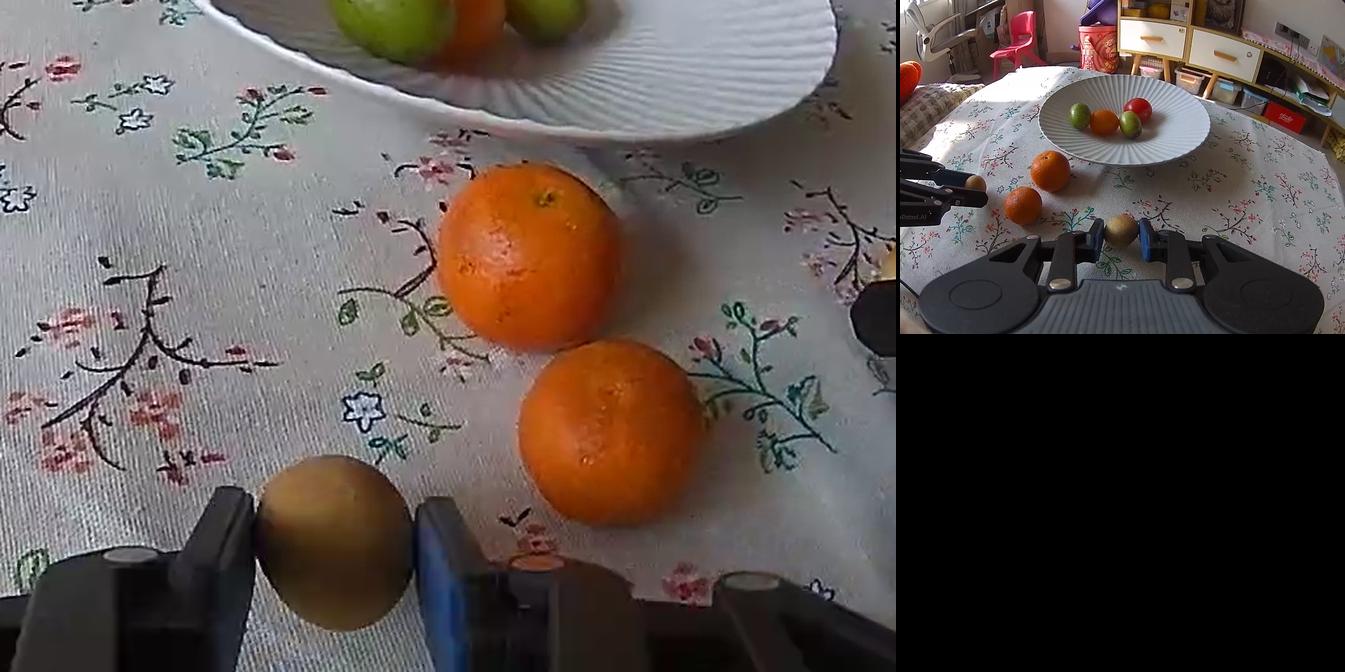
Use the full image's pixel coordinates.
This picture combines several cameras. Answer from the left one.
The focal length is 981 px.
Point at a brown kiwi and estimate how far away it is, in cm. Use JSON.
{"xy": [334, 543], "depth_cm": 14.1}
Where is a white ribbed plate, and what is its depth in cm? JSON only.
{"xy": [702, 78], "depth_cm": 25.6}
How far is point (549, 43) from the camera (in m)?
0.292
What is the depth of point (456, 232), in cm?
20.7
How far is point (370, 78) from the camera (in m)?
0.233
